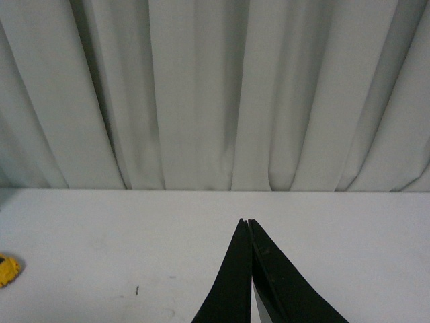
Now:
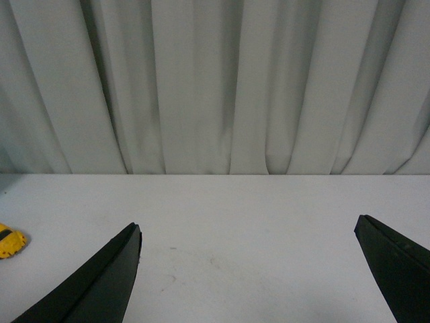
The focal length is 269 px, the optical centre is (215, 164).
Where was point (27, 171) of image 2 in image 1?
[23, 185]
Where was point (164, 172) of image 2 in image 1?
[164, 188]
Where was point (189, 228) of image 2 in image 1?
[189, 253]
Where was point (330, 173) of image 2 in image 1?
[335, 190]
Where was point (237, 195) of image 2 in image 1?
[239, 214]
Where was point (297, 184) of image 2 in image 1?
[301, 201]
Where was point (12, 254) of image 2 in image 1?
[5, 283]
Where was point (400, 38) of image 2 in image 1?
[415, 56]
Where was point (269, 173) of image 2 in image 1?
[272, 190]
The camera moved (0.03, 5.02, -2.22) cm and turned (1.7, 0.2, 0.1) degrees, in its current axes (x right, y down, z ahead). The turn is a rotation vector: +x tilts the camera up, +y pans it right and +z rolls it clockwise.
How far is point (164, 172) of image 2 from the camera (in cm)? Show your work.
Same point in image 1: (164, 188)
Lens distortion: small
Without the rotation = (164, 188) rotated by (-1.7, -0.2, -0.1) degrees = (163, 196)
Shift in y = 196 - 172 = 24 px
Pixels from centre = 196 - 164 = 32 px
Depth = (focal length × move down - pixels from centre × move ahead) / shift = (269 × 5.02 - 32 × (-2.22)) / 24 = (1350.38 - (-71.04)) / 24 = 1421.42 / 24 = 59.2 cm
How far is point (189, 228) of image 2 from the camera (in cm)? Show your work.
Same point in image 1: (189, 253)
Lens distortion: small
Without the rotation = (189, 253) rotated by (-1.7, -0.2, -0.1) degrees = (188, 262)
Shift in y = 262 - 228 = 34 px
Pixels from centre = 262 - 164 = 98 px
Depth = (focal length × move down - pixels from centre × move ahead) / shift = (269 × 5.02 - 98 × (-2.22)) / 34 = (1350.38 - (-217.56)) / 34 = 1567.94 / 34 = 46.1 cm
